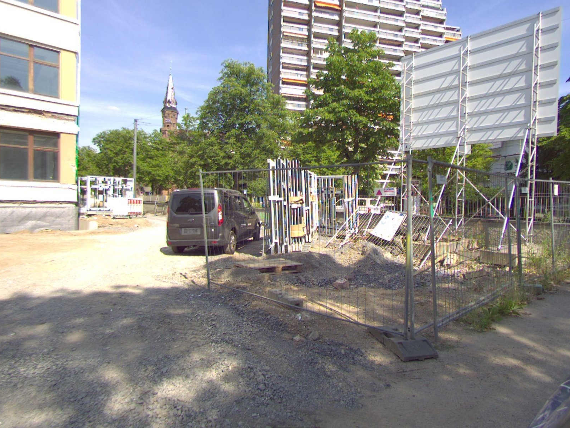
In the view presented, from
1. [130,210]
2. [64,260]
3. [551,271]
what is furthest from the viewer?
[130,210]

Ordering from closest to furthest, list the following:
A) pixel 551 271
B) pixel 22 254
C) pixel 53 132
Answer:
1. pixel 551 271
2. pixel 22 254
3. pixel 53 132

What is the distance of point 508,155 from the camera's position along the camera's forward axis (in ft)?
139

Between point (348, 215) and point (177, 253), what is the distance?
6977 millimetres

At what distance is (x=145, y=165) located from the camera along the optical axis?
44.2m

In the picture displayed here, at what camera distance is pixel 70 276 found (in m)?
6.87

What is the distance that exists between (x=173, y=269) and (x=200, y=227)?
6.48 ft

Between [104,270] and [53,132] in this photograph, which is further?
[53,132]

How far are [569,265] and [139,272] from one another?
9162 mm

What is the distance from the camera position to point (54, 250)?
10.1m

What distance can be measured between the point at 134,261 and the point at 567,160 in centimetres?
2998

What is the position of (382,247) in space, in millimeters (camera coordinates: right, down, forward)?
(2862, 946, 10405)

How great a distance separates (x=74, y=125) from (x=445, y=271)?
19.3 meters

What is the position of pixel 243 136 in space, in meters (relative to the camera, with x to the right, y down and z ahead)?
(-3.37, -6.04, 28.55)

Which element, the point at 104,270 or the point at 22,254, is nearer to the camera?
the point at 104,270

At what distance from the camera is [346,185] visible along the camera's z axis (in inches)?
547

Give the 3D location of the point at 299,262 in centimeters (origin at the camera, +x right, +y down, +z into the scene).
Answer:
(31, 97, 735)

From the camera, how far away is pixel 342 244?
37.1 ft

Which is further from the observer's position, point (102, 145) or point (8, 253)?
point (102, 145)

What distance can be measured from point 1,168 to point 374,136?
18709 millimetres

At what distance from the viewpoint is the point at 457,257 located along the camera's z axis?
904 centimetres

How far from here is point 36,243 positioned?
11296 mm

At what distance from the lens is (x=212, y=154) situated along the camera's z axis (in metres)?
27.4
